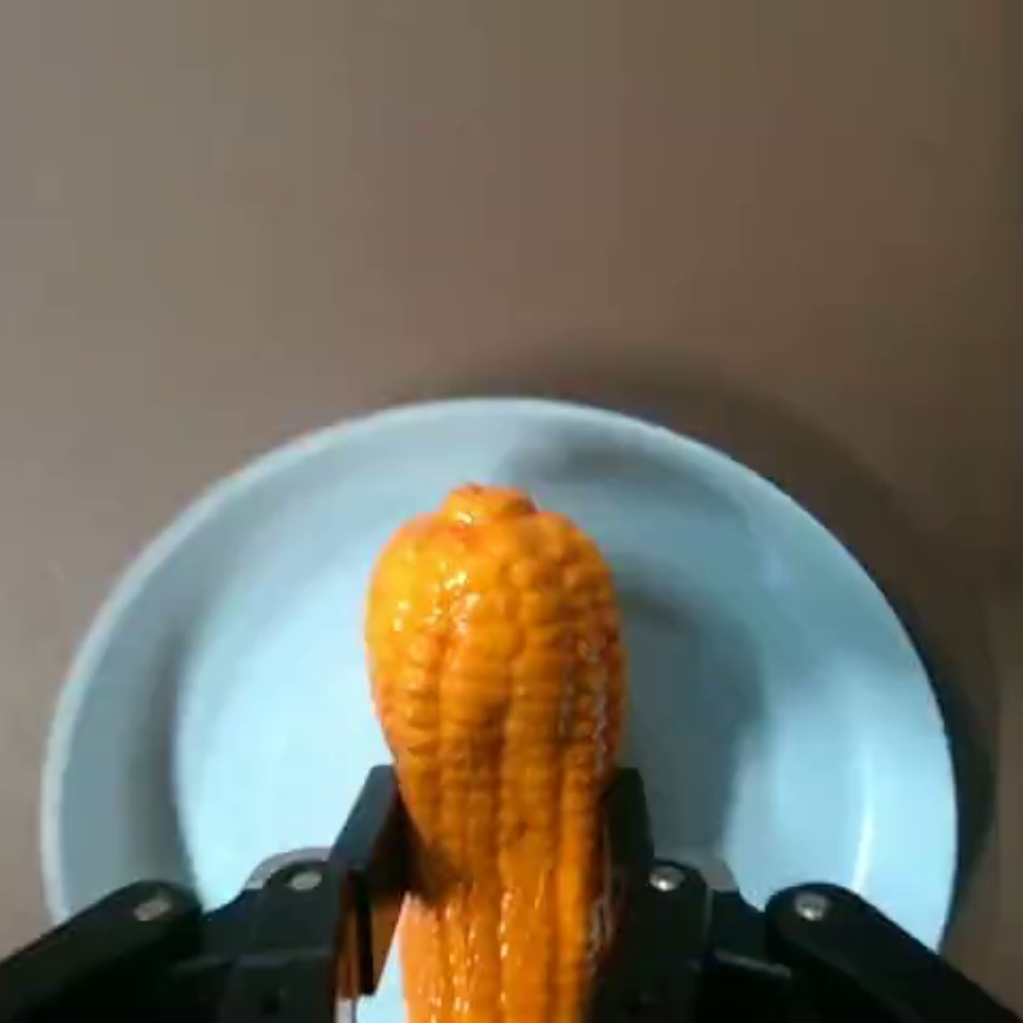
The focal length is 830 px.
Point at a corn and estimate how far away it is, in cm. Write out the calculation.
Location: (493, 612)
Edges: (393, 754), (616, 754)
Size in pixels = 616 - 393 = 223 px
Physical size ≈ 3.5 cm
Depth = focal length * physical size / size in pixels = 830 * 3.5 / 223 = 13.0 cm
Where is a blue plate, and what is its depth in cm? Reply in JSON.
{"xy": [218, 736], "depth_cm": 18.4}
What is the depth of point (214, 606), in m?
0.174
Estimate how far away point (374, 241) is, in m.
0.171
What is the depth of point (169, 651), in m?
0.172
